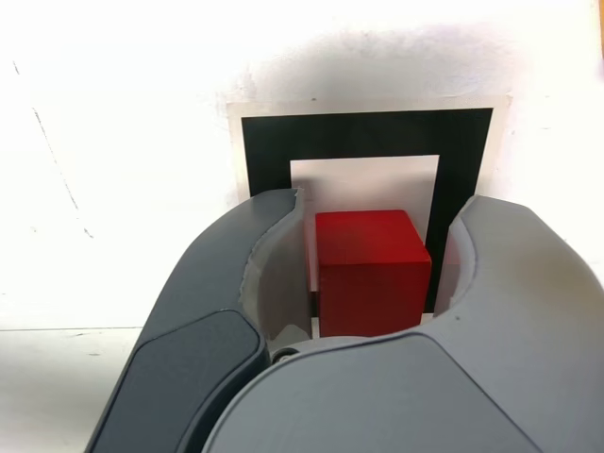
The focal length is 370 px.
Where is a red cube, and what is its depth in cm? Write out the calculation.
Pixel: (372, 254)
Endpoints: (319, 275), (430, 271)
Apparent size = √((430 − 319)² + (275 − 271)²) = 111 px
Actual size ≈ 3.9 cm
Depth = focal length × actual size ÷ apparent size = 370 × 3.9 ÷ 111 = 13.0 cm
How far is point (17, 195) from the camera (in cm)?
16.0
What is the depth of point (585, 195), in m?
0.161
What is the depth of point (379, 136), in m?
0.147
